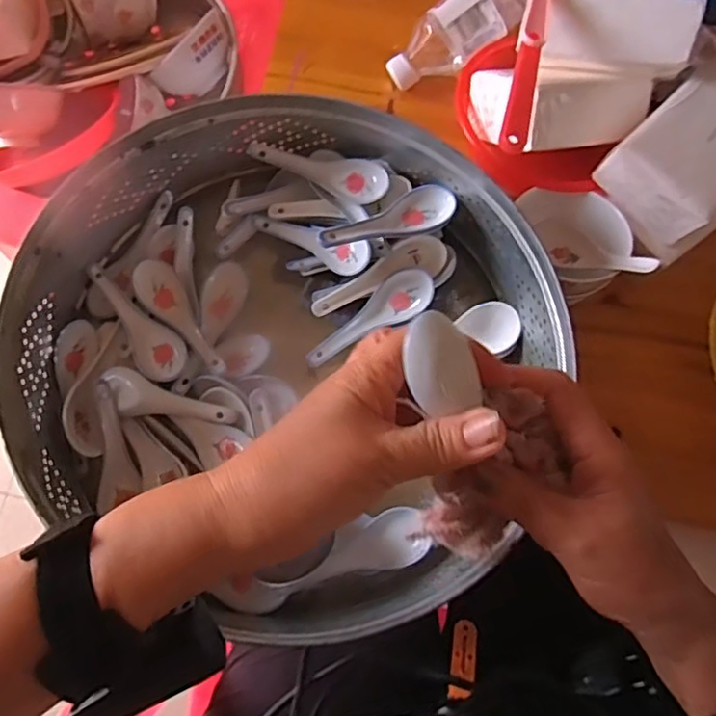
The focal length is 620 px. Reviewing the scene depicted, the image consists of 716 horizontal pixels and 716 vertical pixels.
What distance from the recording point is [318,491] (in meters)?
0.26

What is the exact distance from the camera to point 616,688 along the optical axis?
0.37 m

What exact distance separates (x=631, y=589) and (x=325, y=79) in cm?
53.5

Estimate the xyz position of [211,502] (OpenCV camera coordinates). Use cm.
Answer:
(-6.1, 5.8, 25.9)

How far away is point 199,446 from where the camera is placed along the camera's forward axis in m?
0.49

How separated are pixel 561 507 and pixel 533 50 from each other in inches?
13.12

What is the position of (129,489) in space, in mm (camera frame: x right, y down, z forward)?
(-184, 101, 499)

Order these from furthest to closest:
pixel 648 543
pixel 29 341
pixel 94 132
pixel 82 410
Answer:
pixel 94 132
pixel 82 410
pixel 29 341
pixel 648 543

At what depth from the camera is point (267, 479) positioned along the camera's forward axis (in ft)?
0.85

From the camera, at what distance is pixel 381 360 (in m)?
0.29

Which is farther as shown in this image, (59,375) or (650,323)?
(650,323)

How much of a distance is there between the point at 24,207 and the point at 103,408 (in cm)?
18.6

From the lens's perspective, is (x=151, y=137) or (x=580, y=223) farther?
(x=580, y=223)

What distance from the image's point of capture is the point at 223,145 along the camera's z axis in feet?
1.73

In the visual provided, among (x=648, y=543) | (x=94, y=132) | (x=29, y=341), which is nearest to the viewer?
(x=648, y=543)

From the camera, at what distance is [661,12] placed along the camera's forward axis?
0.47 metres

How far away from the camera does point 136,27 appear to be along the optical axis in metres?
0.73

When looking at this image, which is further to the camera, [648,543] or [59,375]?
[59,375]

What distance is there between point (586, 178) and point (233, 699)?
53.0 centimetres

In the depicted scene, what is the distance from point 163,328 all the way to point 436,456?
0.33 meters

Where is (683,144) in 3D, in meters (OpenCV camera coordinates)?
(0.250, -0.169, 0.480)

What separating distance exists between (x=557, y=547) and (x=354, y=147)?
0.37m

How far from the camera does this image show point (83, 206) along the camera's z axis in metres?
0.48
